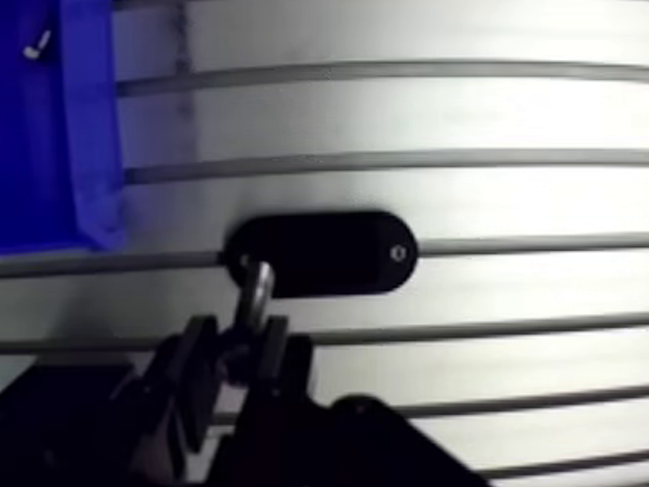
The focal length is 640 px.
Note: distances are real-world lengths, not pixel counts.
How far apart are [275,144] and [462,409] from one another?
0.638 feet

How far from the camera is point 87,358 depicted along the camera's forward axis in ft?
1.224

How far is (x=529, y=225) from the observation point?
0.352 m

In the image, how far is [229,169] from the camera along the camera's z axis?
35.7cm

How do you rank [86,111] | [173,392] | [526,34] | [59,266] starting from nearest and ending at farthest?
[173,392] → [86,111] → [526,34] → [59,266]

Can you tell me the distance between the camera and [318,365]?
0.371 m

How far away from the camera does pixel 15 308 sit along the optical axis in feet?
1.214

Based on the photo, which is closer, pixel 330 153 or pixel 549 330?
pixel 330 153

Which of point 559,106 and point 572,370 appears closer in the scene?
point 559,106

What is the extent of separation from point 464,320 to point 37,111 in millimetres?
277

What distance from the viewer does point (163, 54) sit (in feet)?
1.110

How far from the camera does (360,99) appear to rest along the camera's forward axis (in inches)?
13.44

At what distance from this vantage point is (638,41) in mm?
329

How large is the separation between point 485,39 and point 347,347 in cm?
19.2

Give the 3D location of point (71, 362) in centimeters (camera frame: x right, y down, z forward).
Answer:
(-15.8, 7.2, 37.3)

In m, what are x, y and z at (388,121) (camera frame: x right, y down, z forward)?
(0.035, -0.066, 0.343)

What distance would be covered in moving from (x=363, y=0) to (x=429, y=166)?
9.9 centimetres

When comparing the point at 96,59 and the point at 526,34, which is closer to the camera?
the point at 96,59

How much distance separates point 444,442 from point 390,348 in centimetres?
7.2

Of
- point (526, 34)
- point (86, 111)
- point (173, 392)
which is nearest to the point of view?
point (173, 392)

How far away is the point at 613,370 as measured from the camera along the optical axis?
36.8 cm

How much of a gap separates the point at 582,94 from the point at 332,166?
0.149 metres

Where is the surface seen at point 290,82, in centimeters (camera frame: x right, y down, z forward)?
(-1.9, -8.7, 34.1)
